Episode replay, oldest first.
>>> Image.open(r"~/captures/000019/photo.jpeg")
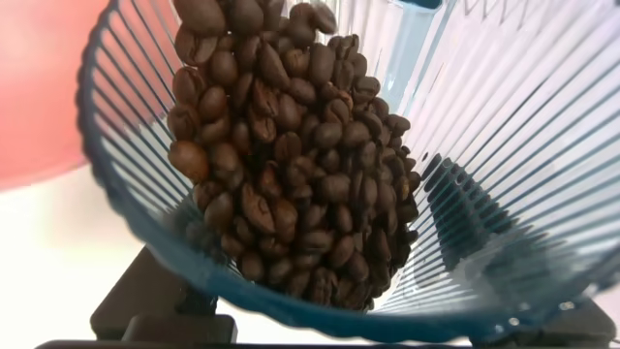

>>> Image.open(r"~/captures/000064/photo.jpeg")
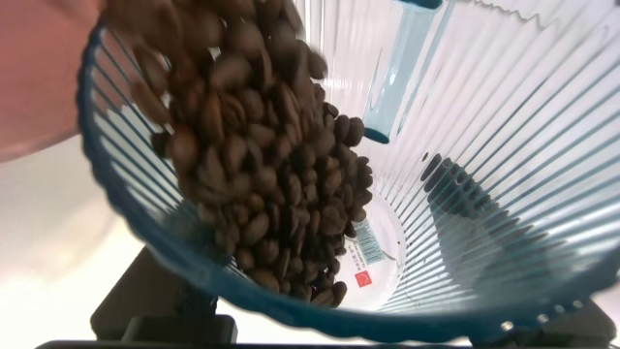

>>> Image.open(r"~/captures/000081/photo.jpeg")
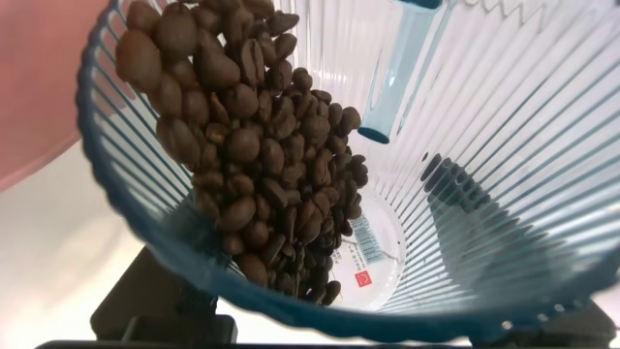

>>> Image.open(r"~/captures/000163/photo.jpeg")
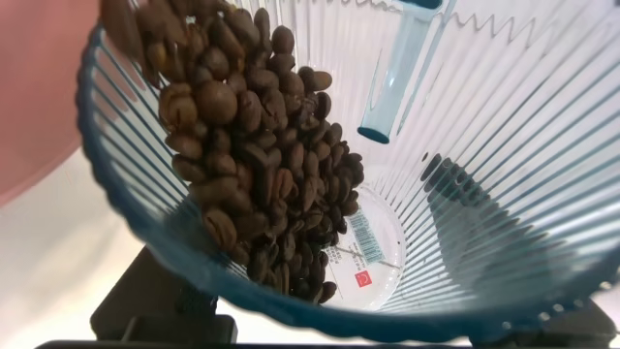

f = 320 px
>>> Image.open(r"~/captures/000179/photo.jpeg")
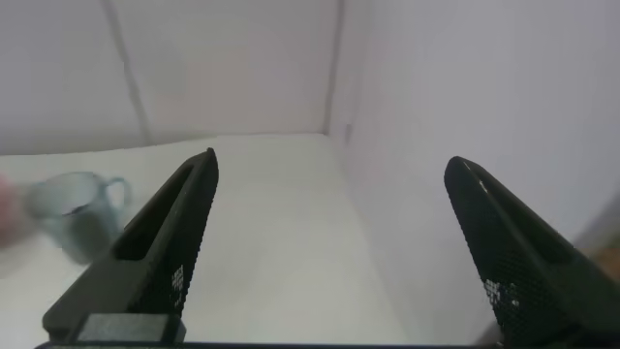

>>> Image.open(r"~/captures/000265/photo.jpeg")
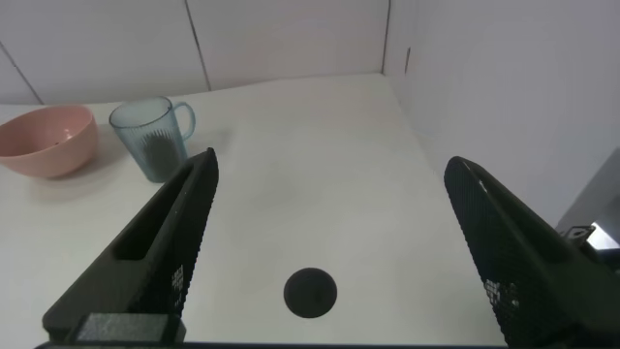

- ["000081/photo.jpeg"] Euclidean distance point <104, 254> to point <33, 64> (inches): 6.3
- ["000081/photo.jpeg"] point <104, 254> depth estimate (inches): 8.4
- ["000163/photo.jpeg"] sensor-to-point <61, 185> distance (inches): 6.9
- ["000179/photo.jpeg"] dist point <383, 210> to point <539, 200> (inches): 9.8
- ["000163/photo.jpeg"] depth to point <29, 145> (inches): 3.5
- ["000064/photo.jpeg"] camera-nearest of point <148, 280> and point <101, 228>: point <148, 280>
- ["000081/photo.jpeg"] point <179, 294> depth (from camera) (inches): 3.0
